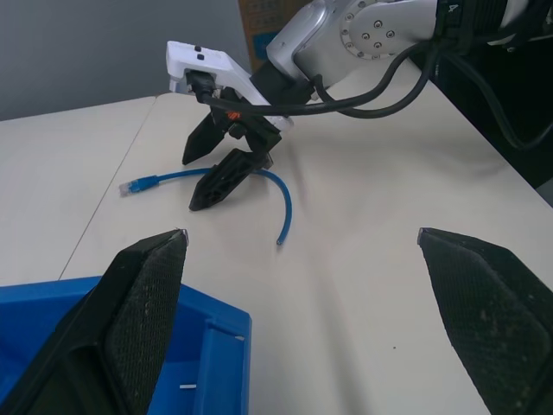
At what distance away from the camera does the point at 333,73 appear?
28.0 cm

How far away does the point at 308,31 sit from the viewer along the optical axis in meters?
0.263

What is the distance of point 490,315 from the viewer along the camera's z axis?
0.229 feet

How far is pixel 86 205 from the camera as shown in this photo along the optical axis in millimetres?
351

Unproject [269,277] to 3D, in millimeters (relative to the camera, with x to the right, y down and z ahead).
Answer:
(-5, 51, 251)

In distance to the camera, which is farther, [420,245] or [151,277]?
[420,245]

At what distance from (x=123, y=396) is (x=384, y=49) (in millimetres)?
275

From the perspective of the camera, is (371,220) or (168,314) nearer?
(168,314)

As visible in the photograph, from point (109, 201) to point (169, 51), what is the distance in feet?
0.586

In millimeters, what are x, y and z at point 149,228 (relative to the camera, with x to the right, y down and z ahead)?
(-115, 18, 309)

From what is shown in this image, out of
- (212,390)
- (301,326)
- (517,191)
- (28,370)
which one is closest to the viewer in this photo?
(28,370)

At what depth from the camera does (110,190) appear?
0.363 meters

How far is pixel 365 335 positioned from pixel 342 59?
208mm

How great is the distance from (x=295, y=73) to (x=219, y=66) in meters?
0.064

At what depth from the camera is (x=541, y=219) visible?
0.255 meters

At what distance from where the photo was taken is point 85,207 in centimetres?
34.8

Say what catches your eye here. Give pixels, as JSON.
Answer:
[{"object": "cable", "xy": [179, 173]}]

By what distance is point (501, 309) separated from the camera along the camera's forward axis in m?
0.067
